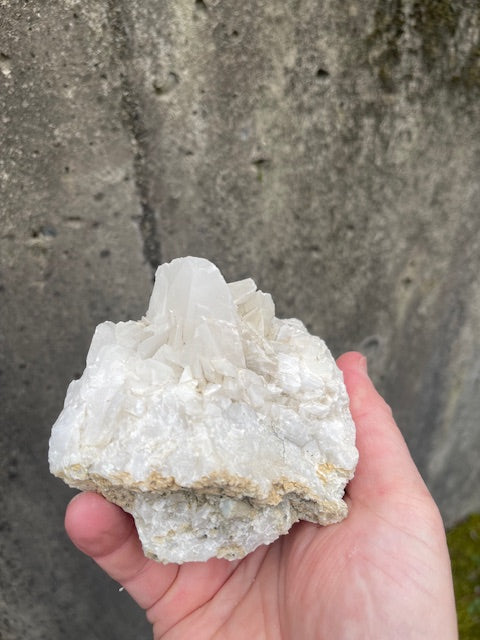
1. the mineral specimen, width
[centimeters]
9.5
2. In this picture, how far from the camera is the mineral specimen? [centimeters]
30.0
